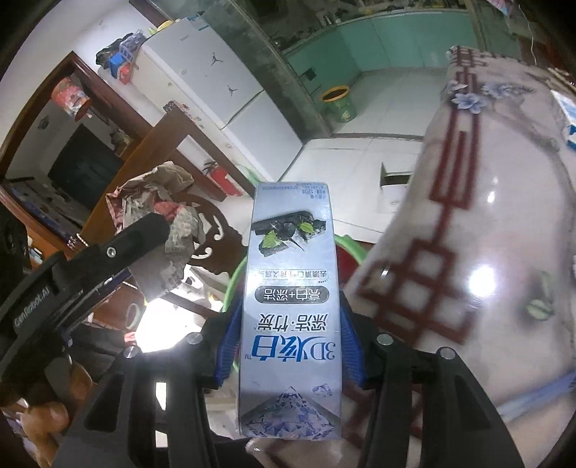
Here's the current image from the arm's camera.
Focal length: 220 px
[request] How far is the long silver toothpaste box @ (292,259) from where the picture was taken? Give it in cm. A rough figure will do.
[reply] approx. 11 cm
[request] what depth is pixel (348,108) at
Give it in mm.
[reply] approx. 1534 mm
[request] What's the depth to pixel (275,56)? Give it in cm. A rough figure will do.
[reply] approx. 110 cm
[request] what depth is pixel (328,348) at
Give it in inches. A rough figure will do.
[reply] approx. 4 in
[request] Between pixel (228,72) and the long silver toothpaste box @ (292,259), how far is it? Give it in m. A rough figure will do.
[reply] approx. 1.54 m
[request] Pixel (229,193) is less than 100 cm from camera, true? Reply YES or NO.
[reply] NO
